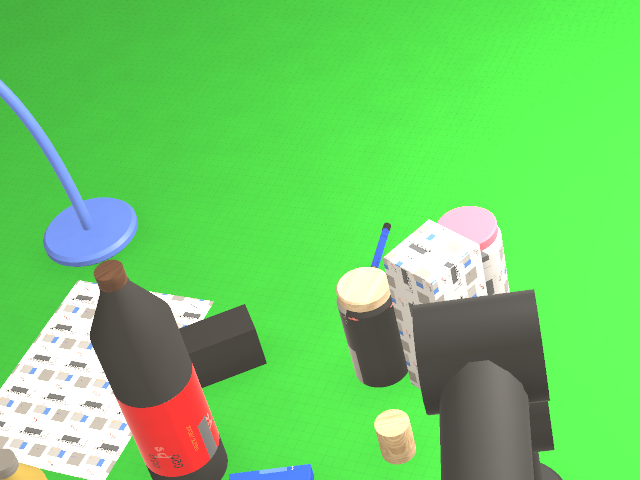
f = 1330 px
Distance of the pencil at [381, 245] from camera < 0.7 m?
=> no
I'd like the distance from the camera to the point at [270, 170]. Answer in a sentence.
=> Its depth is about 1.89 m.
Where along the depth axis is the bottle at [154, 380], counting from the camera? Tell me briefly.
=> Maybe 1.35 m.
